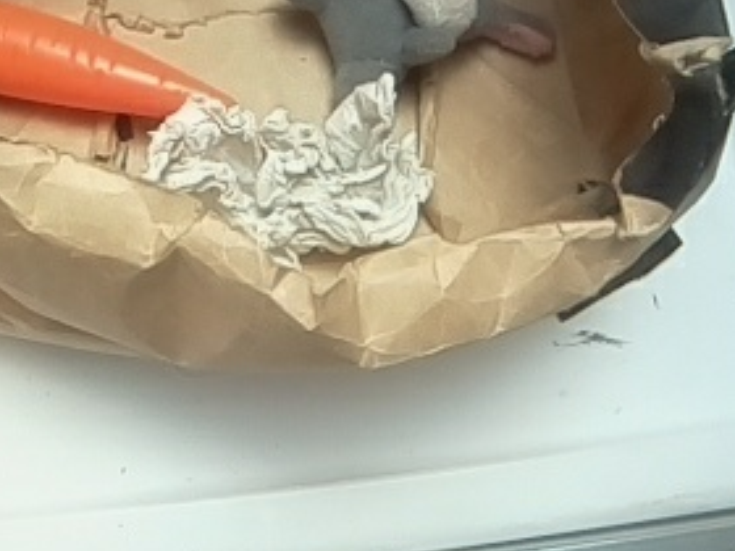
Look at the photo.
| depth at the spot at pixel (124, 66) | 26.8 cm |
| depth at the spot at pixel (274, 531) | 28.3 cm |
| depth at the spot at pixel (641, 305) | 31.9 cm |
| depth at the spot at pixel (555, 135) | 31.5 cm |
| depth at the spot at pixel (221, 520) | 28.0 cm |
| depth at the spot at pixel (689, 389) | 31.8 cm |
